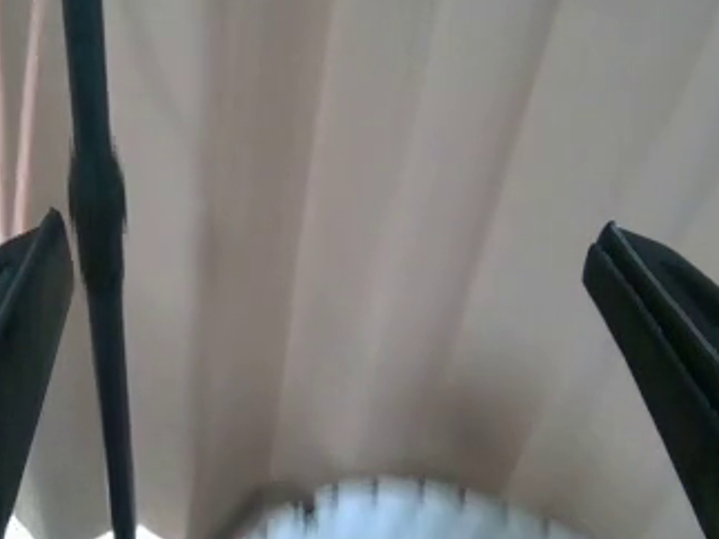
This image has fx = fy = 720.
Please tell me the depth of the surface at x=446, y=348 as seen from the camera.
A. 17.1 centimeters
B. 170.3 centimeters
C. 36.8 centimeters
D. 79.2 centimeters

D

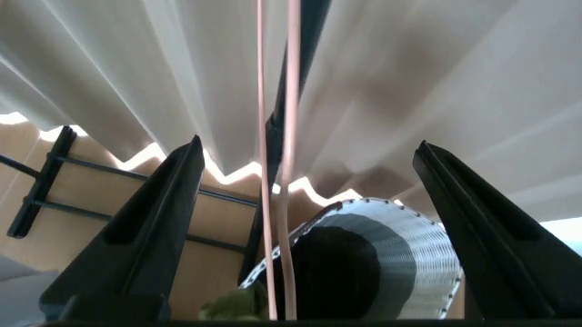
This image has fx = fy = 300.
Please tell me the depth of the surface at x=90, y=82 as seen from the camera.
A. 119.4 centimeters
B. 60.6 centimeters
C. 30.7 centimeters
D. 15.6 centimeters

B

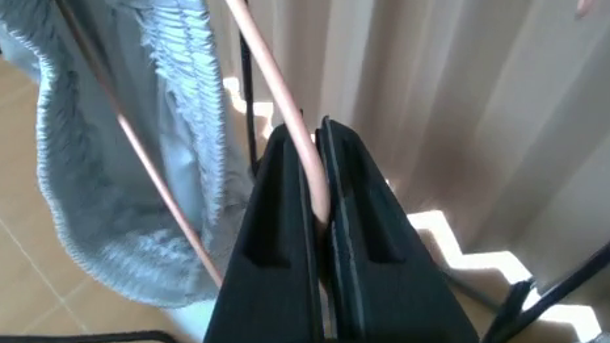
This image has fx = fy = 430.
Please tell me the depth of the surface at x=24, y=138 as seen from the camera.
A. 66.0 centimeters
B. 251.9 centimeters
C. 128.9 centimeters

C

